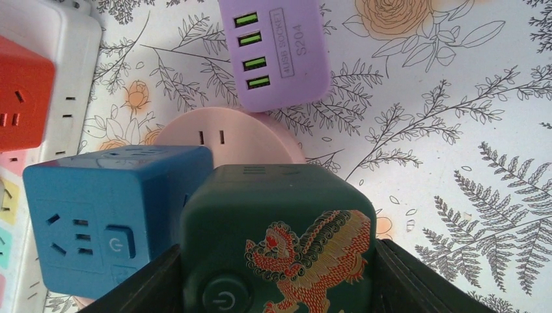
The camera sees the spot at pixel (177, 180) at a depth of 0.123 m.
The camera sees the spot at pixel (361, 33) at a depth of 0.156 m.
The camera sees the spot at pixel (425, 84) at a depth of 0.153 m.
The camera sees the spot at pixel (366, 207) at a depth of 0.078 m.
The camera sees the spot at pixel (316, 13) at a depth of 0.131 m.
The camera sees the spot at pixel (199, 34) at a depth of 0.178 m.
